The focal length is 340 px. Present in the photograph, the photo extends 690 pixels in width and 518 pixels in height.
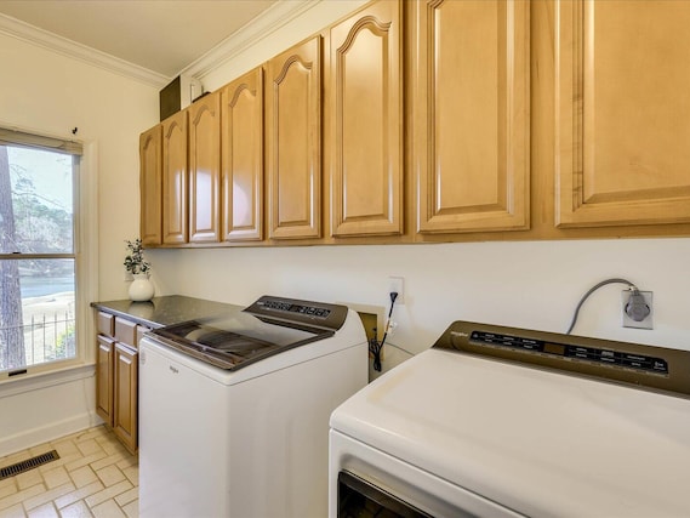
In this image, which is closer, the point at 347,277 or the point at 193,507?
the point at 193,507

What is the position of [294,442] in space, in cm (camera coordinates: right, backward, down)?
(-19, -121, 66)

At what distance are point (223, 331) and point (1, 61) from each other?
2.38 meters

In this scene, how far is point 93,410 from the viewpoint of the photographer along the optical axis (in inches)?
95.6

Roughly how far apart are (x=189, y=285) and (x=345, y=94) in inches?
83.0

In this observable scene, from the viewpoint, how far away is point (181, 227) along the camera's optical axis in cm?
218

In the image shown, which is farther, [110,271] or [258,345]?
[110,271]

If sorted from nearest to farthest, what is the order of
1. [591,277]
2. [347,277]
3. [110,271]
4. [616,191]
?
[616,191], [591,277], [347,277], [110,271]

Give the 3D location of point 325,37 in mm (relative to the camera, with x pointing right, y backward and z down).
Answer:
(-84, -1372, -910)

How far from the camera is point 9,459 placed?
202 cm

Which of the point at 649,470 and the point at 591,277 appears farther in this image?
the point at 591,277

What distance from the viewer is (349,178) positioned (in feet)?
4.22

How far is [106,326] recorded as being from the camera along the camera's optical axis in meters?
2.26

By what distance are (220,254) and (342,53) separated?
165 cm

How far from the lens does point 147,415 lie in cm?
140

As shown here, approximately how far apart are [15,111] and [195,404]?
2.40 meters

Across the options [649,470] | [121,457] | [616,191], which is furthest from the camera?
[121,457]

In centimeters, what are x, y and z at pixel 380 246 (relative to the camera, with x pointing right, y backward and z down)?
(16, -159, -6)

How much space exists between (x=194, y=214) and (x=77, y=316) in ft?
4.26

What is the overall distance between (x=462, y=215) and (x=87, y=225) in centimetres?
266

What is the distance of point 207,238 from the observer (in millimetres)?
1967

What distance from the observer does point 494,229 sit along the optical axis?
38.2 inches

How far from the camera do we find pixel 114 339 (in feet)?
7.08
